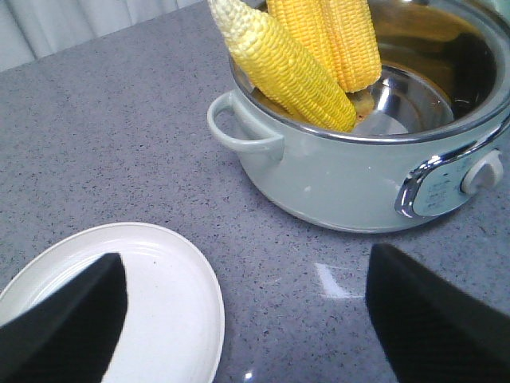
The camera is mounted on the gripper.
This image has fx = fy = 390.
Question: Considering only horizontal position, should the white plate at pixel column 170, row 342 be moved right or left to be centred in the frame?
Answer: Right

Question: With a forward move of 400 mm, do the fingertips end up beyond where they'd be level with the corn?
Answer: Yes

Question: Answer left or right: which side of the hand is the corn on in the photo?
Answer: Right

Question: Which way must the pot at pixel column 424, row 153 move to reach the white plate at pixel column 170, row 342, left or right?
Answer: Left

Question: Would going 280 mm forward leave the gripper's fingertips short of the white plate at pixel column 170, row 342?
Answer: No

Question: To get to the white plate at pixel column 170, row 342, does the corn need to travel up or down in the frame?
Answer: Down

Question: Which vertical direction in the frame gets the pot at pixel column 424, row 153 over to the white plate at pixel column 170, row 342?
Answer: Down

